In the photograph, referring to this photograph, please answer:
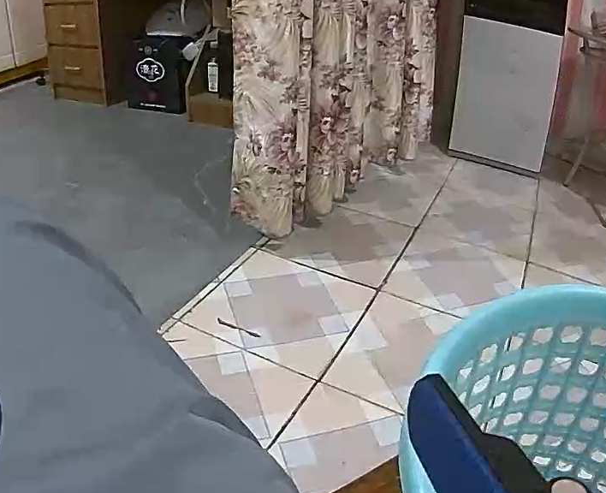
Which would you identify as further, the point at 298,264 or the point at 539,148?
the point at 539,148

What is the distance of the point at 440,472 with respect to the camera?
9.9 cm

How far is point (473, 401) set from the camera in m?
0.311

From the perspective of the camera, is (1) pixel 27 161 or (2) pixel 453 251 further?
(1) pixel 27 161

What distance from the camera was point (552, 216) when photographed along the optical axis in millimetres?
1487

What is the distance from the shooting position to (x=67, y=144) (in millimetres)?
1781

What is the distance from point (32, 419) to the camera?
205mm

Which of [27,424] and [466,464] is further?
[27,424]

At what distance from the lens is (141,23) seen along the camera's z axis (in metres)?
2.091

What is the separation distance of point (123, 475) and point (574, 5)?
206.0 centimetres

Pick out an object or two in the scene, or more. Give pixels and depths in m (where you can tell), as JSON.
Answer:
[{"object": "water dispenser", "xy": [510, 11]}, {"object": "floral curtain", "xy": [322, 28], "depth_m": 1.065}, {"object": "wooden desk", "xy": [108, 11], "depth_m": 1.955}]

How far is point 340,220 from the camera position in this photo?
1384 mm

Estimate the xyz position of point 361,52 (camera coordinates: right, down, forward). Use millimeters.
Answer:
(154, -464, 1221)

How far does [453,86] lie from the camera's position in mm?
1825

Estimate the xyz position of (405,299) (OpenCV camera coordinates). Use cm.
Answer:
(22.1, 11.3, 111.6)

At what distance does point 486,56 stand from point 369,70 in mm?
562

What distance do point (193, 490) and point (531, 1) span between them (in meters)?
1.752

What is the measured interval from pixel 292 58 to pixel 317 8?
0.529 ft
